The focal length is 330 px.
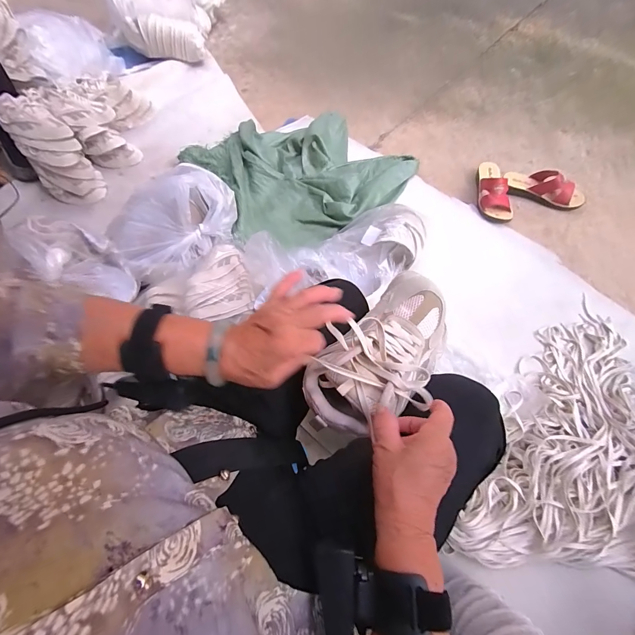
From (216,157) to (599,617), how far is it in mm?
1509

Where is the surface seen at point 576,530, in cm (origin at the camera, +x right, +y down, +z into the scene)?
(49.0, 40.5, 61.9)

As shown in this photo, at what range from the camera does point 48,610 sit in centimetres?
13.8

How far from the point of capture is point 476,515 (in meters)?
0.624

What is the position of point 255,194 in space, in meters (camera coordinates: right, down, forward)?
(-0.207, -0.411, 1.092)

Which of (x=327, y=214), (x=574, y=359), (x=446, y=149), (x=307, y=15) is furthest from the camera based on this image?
(x=307, y=15)

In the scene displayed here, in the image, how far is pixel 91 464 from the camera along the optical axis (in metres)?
0.184

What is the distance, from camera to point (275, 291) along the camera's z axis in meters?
0.340

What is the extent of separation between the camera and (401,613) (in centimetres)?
21.8

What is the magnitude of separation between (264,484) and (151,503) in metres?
0.129

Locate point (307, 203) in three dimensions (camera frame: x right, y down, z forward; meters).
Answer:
(-0.033, -0.367, 1.057)

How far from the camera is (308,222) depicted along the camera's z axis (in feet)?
3.347

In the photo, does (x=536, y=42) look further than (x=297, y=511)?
Yes

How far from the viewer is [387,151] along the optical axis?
1.150 m

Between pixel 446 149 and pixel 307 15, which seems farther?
pixel 307 15

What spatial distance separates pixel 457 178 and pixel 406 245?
17.00 inches

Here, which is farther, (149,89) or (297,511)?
(149,89)

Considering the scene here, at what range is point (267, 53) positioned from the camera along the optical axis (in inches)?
62.93

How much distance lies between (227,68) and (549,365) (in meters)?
1.718

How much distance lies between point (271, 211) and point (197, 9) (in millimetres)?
1302

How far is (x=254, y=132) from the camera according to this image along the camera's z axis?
121.7cm

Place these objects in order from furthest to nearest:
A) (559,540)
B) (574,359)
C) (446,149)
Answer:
(446,149) > (574,359) > (559,540)

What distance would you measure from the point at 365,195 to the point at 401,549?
965 mm
